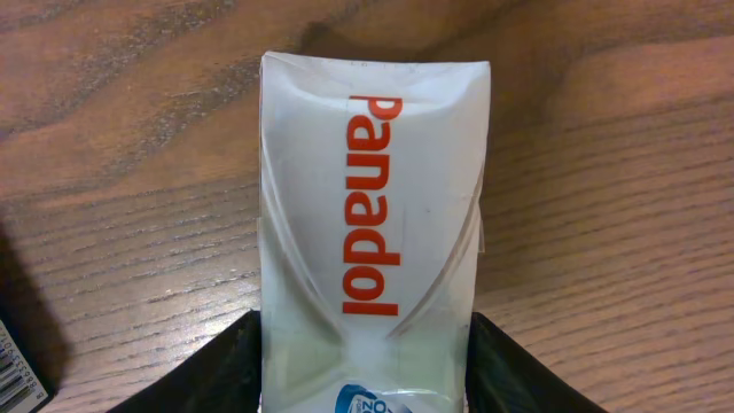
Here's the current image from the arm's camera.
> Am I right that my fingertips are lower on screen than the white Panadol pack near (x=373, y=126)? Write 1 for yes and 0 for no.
1
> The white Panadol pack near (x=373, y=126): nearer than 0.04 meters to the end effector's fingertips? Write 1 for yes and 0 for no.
0
